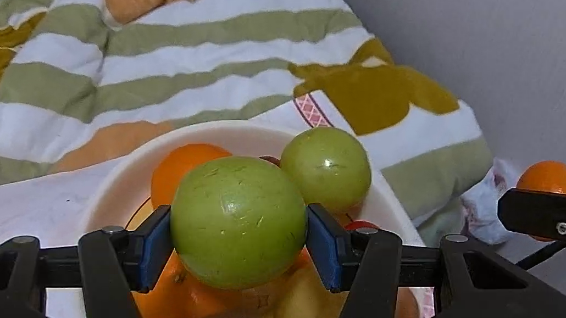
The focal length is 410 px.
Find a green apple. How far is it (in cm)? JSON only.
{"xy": [239, 219], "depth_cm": 12.9}
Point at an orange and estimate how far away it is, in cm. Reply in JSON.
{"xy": [160, 188], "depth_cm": 22.7}
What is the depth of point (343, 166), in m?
0.230
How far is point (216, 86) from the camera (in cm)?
56.6
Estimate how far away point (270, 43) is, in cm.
69.6
